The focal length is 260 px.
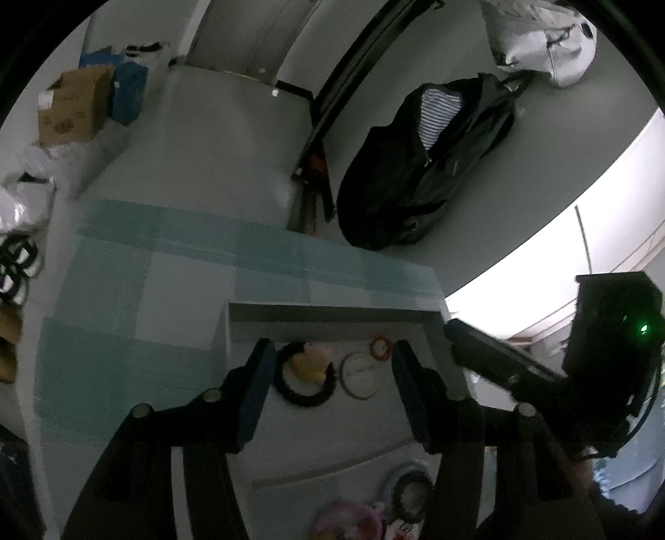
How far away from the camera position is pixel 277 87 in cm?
171.3

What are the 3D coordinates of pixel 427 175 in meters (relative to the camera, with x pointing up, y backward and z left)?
(0.191, -0.405, -0.170)

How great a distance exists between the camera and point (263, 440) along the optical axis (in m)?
0.141

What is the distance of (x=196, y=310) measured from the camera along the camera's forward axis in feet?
0.551

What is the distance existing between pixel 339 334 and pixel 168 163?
95.6cm

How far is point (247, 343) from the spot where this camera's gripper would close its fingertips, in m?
0.064

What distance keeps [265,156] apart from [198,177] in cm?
37.6

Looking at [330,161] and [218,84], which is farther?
[218,84]

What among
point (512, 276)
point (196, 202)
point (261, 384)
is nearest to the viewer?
point (261, 384)

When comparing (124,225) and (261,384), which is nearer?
(261,384)

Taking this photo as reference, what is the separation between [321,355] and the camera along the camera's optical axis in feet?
0.587

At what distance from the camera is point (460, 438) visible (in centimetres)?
5.5

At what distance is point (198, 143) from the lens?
877 millimetres

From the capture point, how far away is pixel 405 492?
161 millimetres

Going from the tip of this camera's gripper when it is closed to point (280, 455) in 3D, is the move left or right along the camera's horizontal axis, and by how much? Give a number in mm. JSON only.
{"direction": "left", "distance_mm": 34}

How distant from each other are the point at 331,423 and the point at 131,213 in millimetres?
243

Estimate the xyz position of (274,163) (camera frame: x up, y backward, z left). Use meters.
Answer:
(0.546, -1.055, 0.259)

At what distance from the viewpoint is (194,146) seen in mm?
851

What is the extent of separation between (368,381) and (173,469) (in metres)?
0.166

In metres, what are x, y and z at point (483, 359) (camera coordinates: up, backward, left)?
(-0.039, -0.110, -0.077)

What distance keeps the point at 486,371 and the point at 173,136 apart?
4.096 ft

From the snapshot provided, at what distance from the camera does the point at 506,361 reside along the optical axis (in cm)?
10.5

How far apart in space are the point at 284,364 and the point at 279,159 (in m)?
1.136

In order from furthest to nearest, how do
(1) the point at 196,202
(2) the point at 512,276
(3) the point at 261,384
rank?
(1) the point at 196,202
(2) the point at 512,276
(3) the point at 261,384

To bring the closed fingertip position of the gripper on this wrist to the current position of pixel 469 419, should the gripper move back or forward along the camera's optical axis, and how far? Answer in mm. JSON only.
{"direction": "back", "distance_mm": 70}

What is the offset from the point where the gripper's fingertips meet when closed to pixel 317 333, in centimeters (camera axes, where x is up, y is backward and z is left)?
(-0.2, -5.5, 1.0)
